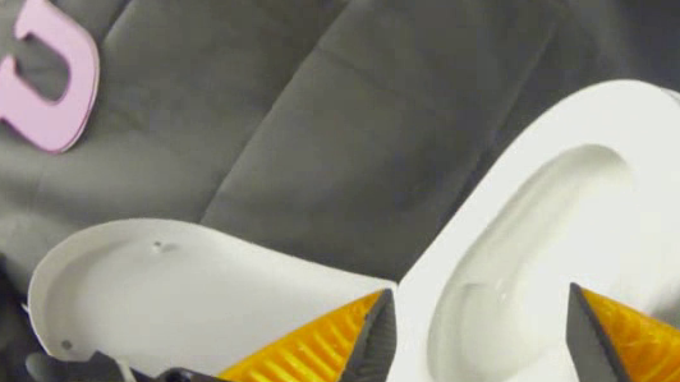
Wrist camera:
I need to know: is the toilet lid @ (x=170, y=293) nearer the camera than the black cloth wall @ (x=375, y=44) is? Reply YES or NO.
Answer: YES
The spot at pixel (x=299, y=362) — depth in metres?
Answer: 0.110 m
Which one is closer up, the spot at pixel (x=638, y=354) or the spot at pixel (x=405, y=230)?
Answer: the spot at pixel (x=638, y=354)
